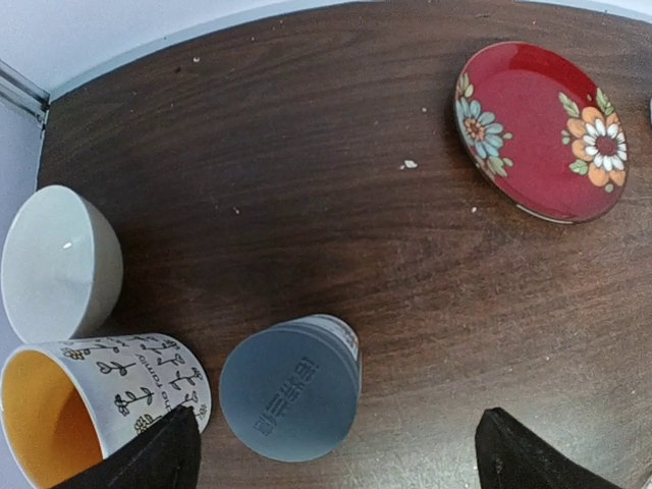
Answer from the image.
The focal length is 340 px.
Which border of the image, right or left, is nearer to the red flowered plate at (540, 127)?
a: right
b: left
a
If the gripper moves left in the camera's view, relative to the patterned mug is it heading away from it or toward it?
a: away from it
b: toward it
b
